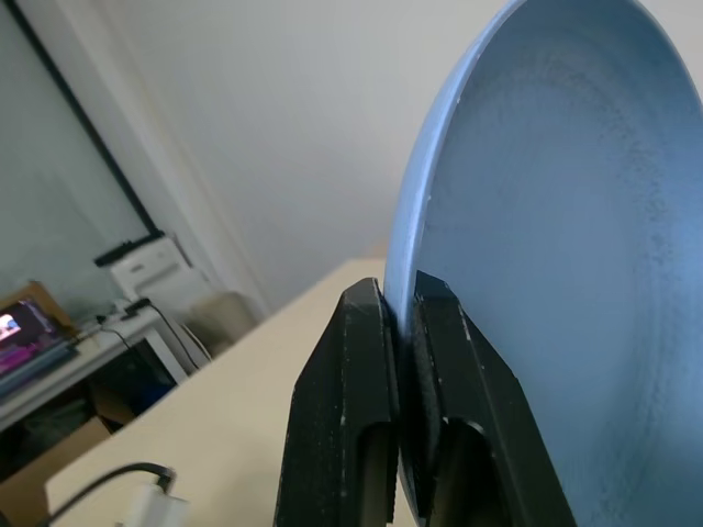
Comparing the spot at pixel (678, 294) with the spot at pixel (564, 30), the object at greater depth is the spot at pixel (678, 294).
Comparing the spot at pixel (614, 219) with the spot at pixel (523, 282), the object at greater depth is the spot at pixel (614, 219).
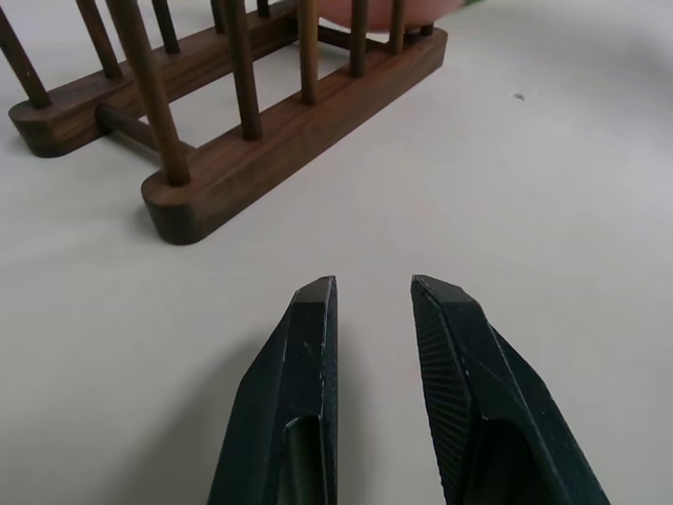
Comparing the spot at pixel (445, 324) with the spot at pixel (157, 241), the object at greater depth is the spot at pixel (157, 241).
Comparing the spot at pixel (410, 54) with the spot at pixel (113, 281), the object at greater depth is the spot at pixel (410, 54).
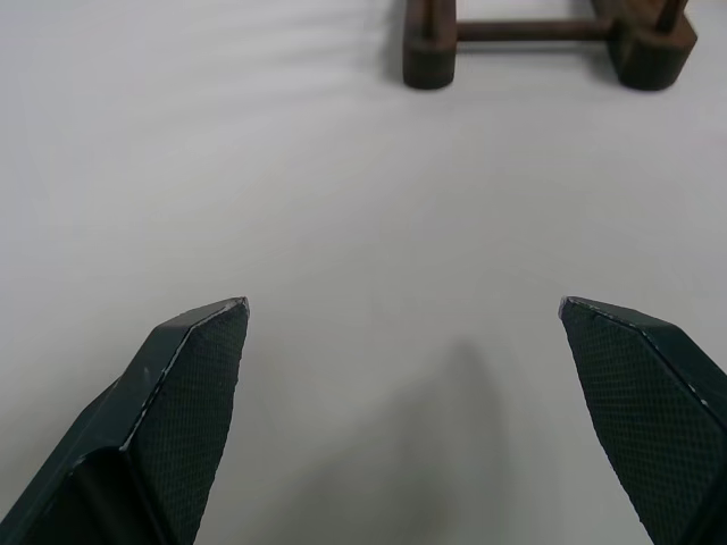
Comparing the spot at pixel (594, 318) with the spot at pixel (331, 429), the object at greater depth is the spot at pixel (331, 429).
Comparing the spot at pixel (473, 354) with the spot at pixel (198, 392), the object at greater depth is the spot at pixel (473, 354).
